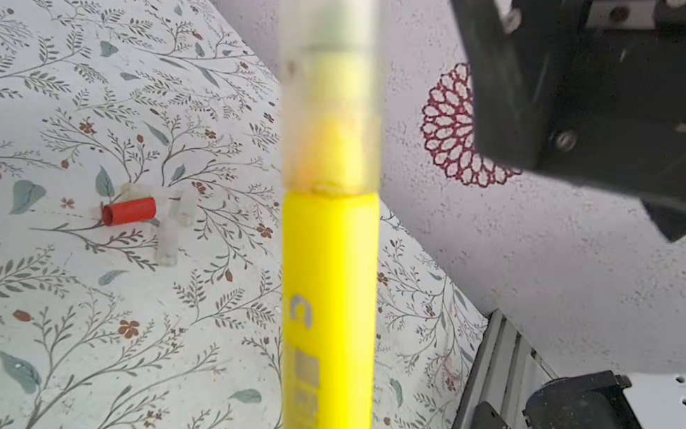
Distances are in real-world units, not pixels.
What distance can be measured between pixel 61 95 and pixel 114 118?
0.149 ft

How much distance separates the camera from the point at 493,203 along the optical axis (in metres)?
0.686

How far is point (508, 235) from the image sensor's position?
0.688 m

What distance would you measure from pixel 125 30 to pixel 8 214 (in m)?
0.301

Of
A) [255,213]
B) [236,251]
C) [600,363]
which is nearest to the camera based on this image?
[236,251]

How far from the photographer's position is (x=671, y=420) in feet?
1.157

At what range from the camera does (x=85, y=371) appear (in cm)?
28.2

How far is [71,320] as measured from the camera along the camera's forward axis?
0.963ft

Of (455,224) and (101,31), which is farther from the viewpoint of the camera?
(455,224)

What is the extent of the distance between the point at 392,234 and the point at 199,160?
28.5cm

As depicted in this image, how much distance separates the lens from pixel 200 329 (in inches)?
13.86

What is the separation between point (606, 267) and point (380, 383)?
38.2cm

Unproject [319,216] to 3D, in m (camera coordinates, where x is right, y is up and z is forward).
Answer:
(-0.004, 0.000, 0.068)

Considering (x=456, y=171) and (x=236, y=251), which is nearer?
(x=236, y=251)

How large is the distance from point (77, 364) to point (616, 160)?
0.294 metres

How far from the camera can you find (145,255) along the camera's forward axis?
0.360 m

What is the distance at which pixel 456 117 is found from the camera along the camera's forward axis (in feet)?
2.223

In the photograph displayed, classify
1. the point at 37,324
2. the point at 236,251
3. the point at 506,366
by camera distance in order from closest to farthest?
1. the point at 37,324
2. the point at 236,251
3. the point at 506,366

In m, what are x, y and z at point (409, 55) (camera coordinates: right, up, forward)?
(0.093, 0.217, 0.684)

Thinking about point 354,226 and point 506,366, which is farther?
point 506,366

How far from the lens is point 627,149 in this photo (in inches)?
5.69

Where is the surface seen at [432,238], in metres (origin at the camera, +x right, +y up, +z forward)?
(0.135, -0.034, 0.739)
